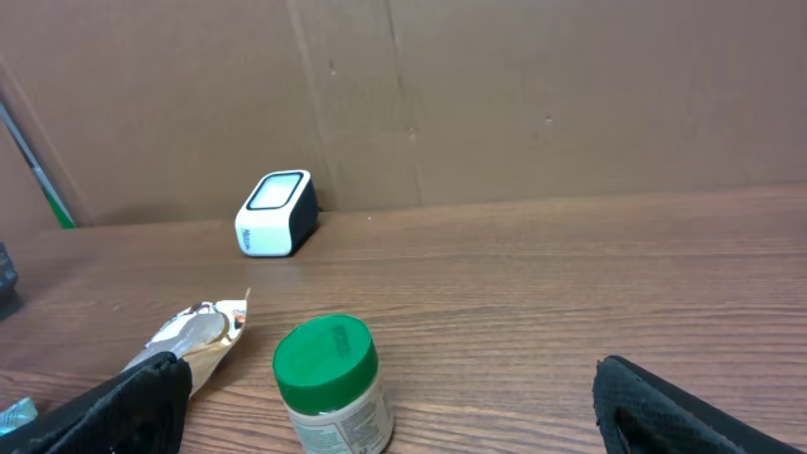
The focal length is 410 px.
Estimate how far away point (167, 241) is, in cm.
71.9
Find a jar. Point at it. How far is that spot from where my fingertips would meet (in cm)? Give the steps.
Where the fingertips would meet: at (399, 375), depth ≈ 9.5 cm
Jar: at (325, 357), depth ≈ 25.7 cm
Ahead = object depth − fingertip depth = 25.7 − 9.5 = 16.2 cm
Right of the fingertips ≈ -4.6 cm
Down from the fingertips ≈ 4.8 cm
Total distance = √(ahead² + right² + down²) = √(16.2² + (-4.6)² + 4.8²) = 17.5 cm
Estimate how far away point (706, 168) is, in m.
0.54
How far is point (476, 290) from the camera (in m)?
0.43
